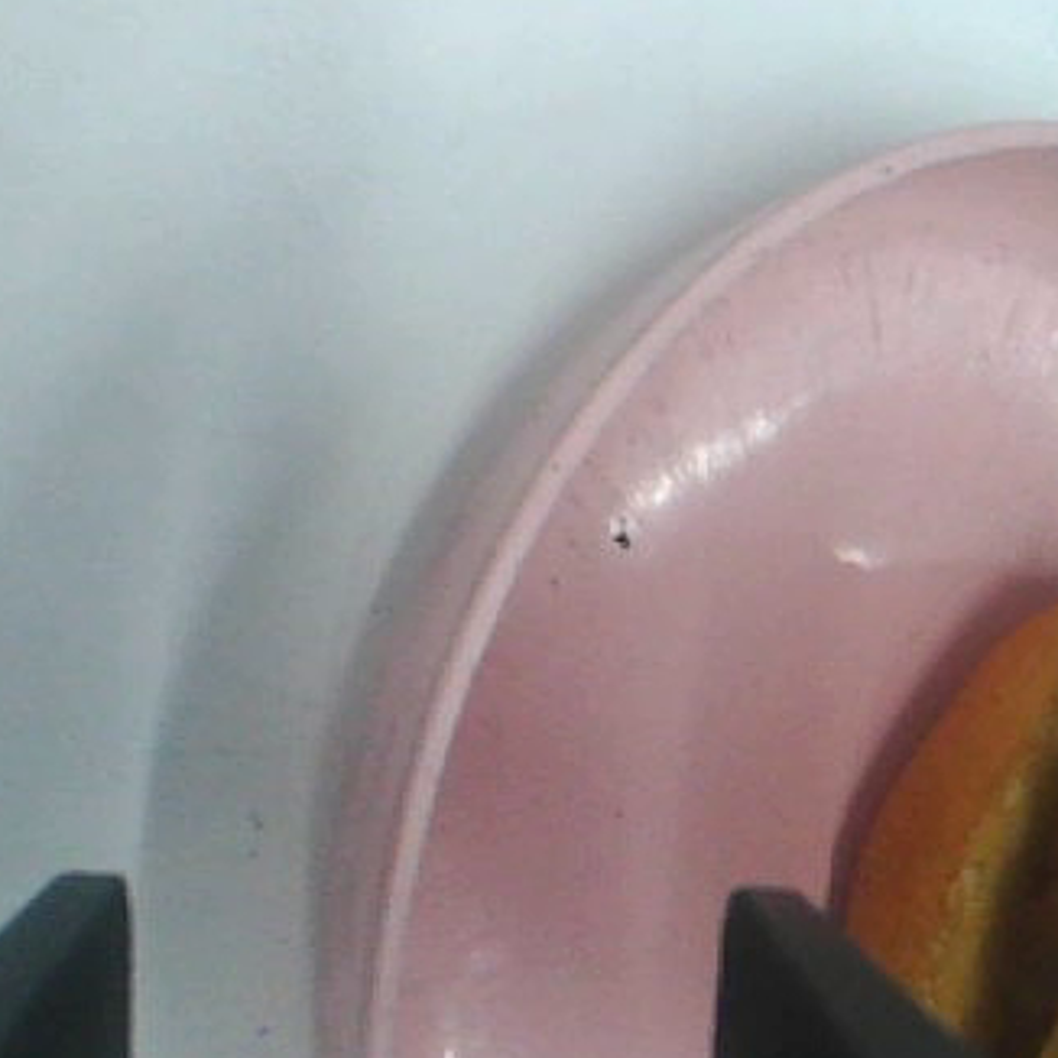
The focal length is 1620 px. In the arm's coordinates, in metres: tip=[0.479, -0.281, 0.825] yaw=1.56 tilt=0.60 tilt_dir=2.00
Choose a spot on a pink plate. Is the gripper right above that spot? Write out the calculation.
Pink plate: at (705, 569)
Going straight down, the gripper lands at: (124, 804)
Gap right in the image ≈ 0.070 m
Gap up in the image ≈ 0.023 m
Image right, in the arm's axes = (cos(yaw), sin(yaw)) = (cos(1.56), sin(1.56)) = (0.011, 1.000)
Image up, in the arm's axes = (-sin(yaw), cos(yaw)) = (-1.000, 0.011)
Move = gap right * image right + gap up * image up = 0.070 * (0.011, 1.000) + 0.023 * (-1.000, 0.011) = (-0.022, 0.070) m
Target = tip + move = (0.479, -0.281) + (-0.022, 0.070) = (0.457, -0.211) m
Distance to move = sqrt((-0.022)^2 + 0.070^2) = 0.073 m
Lined up (within 0.02 m)? 0.073 >= 0.02, so no
